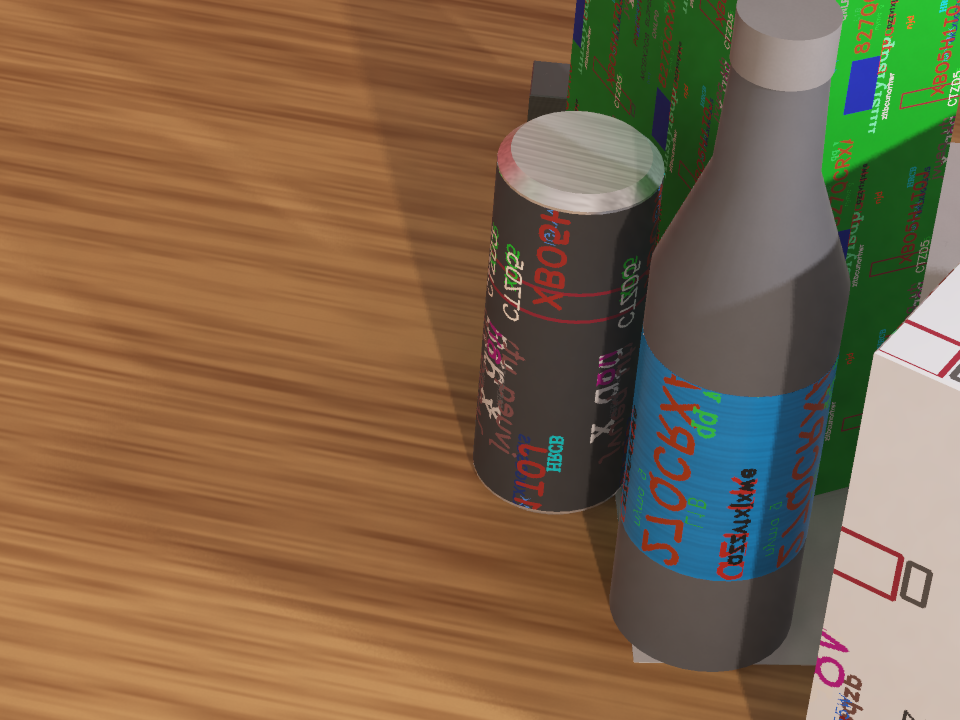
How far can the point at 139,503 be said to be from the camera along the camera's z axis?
3.366 feet

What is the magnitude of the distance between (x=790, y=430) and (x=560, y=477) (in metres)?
0.119

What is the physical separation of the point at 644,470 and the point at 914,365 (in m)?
0.157

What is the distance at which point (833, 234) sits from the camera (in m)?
0.899

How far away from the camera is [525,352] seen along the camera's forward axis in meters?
0.989

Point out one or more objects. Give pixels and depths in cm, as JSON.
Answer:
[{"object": "bottle", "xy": [737, 363], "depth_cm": 90.0}]

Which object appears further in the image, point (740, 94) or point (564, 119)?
point (564, 119)

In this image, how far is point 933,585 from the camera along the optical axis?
0.842 meters

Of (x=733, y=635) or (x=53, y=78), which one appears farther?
(x=53, y=78)

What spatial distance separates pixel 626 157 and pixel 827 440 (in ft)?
0.439

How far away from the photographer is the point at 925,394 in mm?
808

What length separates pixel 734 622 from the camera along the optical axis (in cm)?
96.8

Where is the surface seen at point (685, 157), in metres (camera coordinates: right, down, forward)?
(0.068, -0.067, 1.021)

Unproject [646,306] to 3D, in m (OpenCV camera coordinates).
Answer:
(0.050, -0.016, 0.924)

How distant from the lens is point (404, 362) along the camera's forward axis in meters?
1.092

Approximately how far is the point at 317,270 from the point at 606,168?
0.651 ft

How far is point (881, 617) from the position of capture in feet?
2.819
